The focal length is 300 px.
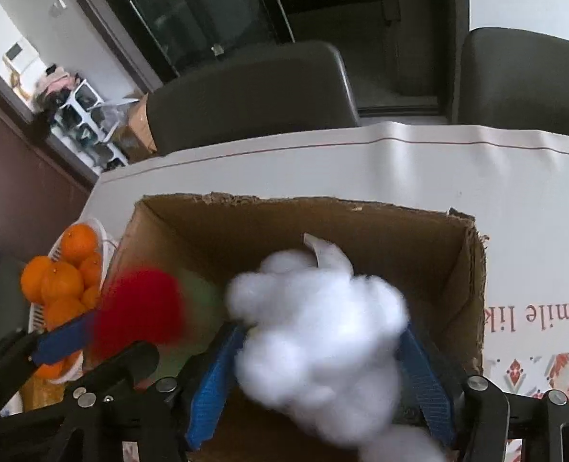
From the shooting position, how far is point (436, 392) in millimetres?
67

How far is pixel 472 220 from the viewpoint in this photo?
11.9 cm

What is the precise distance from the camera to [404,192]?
1.021ft

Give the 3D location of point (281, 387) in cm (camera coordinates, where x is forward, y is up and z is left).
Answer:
(8.7, -5.1, 0.2)

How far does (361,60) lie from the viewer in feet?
5.538

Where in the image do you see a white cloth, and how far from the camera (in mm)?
[555, 216], 227 mm

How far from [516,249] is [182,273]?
0.333 m

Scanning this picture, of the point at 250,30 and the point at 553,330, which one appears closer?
the point at 553,330

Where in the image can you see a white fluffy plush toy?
[325,340]

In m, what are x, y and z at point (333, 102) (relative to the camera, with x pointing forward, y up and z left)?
(0.377, 0.178, -0.063)

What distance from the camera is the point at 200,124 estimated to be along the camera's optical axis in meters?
0.468

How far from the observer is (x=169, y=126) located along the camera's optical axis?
486 mm

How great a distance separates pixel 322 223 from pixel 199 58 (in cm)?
149.2

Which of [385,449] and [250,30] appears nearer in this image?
[385,449]

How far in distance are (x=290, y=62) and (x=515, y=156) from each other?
0.322 m

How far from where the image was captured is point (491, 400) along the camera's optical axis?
5.4 centimetres

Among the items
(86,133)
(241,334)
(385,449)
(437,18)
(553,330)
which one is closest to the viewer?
(385,449)

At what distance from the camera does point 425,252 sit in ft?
0.507

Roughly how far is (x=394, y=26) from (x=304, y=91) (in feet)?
3.666
